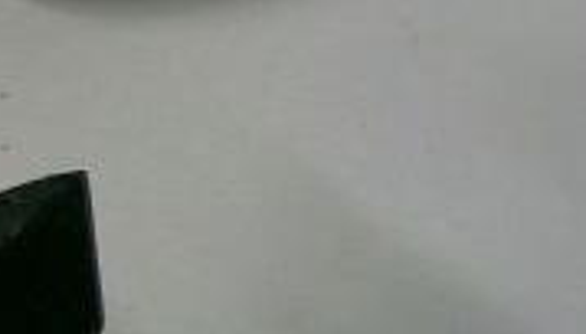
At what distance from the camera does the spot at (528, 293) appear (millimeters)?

Depth: 117 mm.

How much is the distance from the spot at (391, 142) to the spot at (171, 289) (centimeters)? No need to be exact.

roughly 5 cm

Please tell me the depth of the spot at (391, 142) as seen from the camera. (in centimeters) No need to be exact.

It's 14 cm away.

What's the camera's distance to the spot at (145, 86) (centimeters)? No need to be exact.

17 cm or so.

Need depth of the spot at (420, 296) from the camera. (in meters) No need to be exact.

Approximately 0.12 m.

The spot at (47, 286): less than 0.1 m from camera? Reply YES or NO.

YES.

